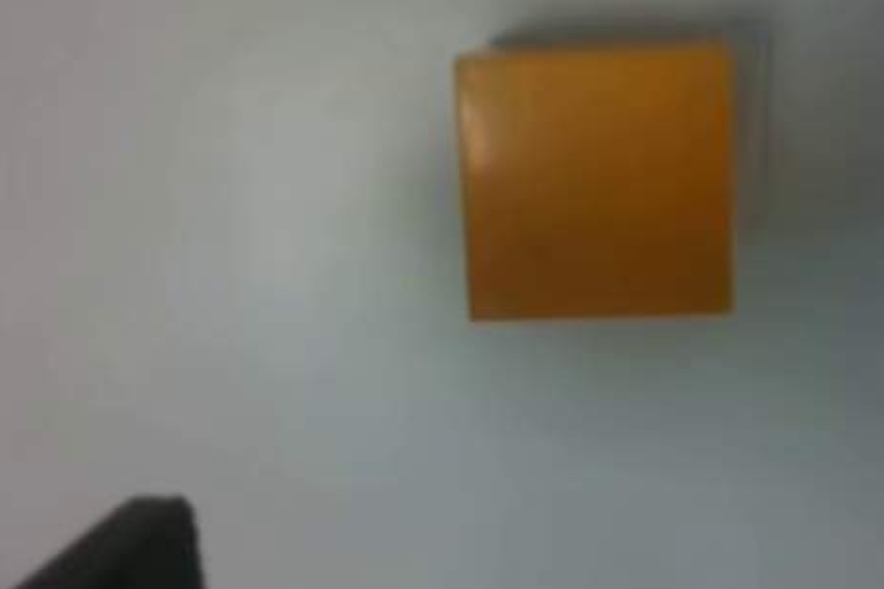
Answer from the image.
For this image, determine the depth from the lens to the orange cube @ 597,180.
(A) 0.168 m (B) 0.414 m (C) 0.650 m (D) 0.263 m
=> (A) 0.168 m
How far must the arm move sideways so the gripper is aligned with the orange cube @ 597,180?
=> Right: 0.003 m.
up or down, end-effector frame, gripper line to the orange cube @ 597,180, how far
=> Up: 0.020 m.
